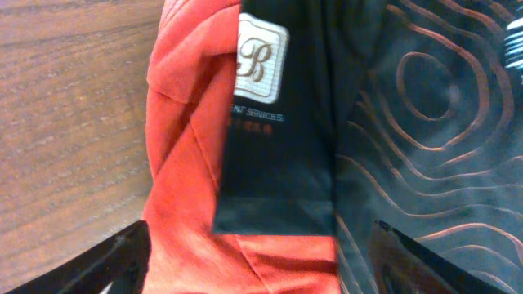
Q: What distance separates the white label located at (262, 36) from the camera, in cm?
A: 12.3
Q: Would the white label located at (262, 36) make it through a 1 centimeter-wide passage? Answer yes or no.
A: No.
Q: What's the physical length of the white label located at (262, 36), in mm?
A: 37
